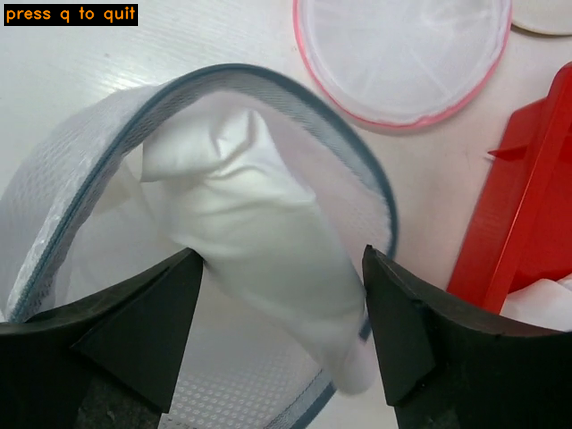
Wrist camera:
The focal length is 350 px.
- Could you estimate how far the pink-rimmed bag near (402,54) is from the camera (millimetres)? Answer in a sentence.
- From where the picture was taken, the pink-rimmed bag near (402,54) is about 271 millimeters away.
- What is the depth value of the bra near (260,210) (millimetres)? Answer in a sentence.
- From where the picture was taken, the bra near (260,210) is about 135 millimeters away.
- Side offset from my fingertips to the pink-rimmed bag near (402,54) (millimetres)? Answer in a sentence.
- Measured left/right from the fingertips, the pink-rimmed bag near (402,54) sits 89 millimeters to the right.
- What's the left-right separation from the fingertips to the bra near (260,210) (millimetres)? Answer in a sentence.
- With respect to the gripper tips, the lateral displacement of the bra near (260,210) is 7 millimeters to the left.
